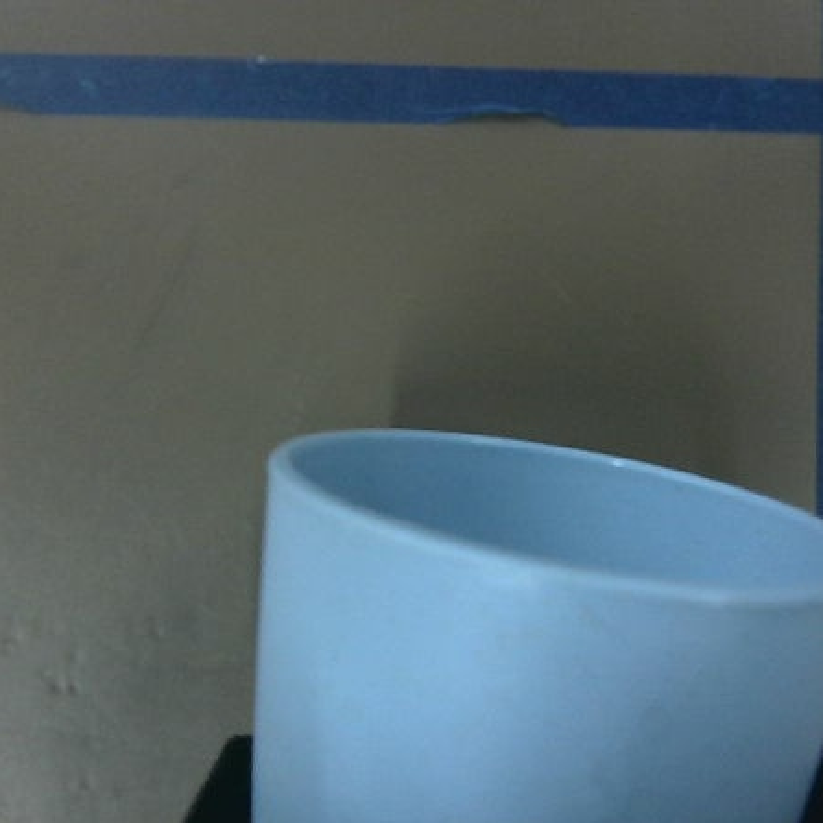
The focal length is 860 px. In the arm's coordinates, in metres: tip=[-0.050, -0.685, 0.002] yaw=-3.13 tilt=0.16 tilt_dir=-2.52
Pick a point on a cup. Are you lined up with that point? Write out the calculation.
Cup: pixel (550, 665)
Spot straight below the gripper: (521, 754)
Gap right in the picture ≈ -0.010 m (as if seen from straight overhead; perspective puts the point's pixel right of the landing spot)
Gap up in the picture ≈ 0.035 m
Picture right, in the arm's axes = (cos(yaw), sin(yaw)) = (cos(-3.13), sin(-3.13)) = (-1.000, -0.012)
Picture up, in the arm's axes = (-sin(yaw), cos(yaw)) = (0.012, -1.000)
Move = gap right × picture right + gap up × picture up = -0.010 × (-1.000, -0.012) + 0.035 × (0.012, -1.000) = (0.010, -0.035) m
Goal = tip + move = (-0.050, -0.685) + (0.010, -0.035) = (-0.040, -0.720) m
Length of the move = √(0.010² + (-0.035)²) = 0.036 m
Lined up (within 0.02 m)? 0.036 ≥ 0.02, so no
